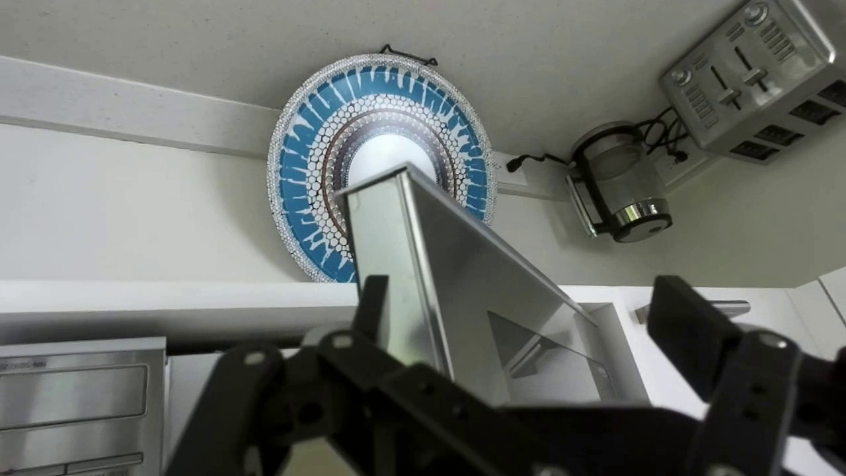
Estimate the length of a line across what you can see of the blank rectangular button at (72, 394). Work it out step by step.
Actual span ≈ 2.7 cm
Edge pixels: (71, 371), (74, 421)
Span in pixels = √((74 - 71)² + (421 - 371)²) = 50 px
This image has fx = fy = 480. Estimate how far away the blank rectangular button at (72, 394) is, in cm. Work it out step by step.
Distance from the camera = focal length · actual span / span in pixels = 480 · 2.7 / 50 = 25.9 cm
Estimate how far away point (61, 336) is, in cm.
29.2
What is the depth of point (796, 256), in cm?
106.6
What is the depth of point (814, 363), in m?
0.116
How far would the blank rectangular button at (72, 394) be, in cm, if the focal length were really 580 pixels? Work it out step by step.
Distance from the camera = focal length · actual span / span in pixels = 580 · 2.7 / 50 = 31.3 cm
